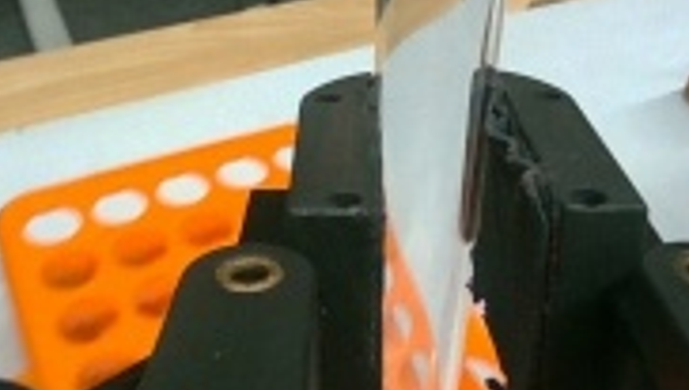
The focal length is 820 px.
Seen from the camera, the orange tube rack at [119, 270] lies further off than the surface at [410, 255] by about 0.169 meters.
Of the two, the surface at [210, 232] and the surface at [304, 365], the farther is the surface at [210, 232].
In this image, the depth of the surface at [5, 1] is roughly 1.724 meters.
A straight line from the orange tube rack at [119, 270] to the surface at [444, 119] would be 0.200 meters long.
